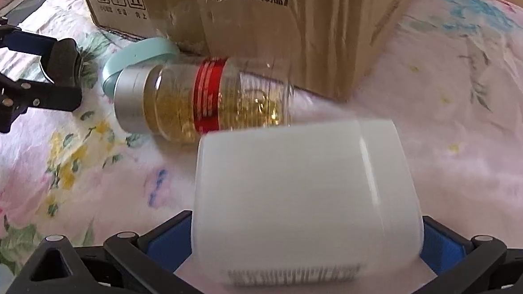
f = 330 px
**Judging by the image, how wide do you think the white bottle is?**
Best guess: 8.3 centimeters.

**how far away is the white bottle from the camera in this shot**
Approximately 12.2 centimeters.

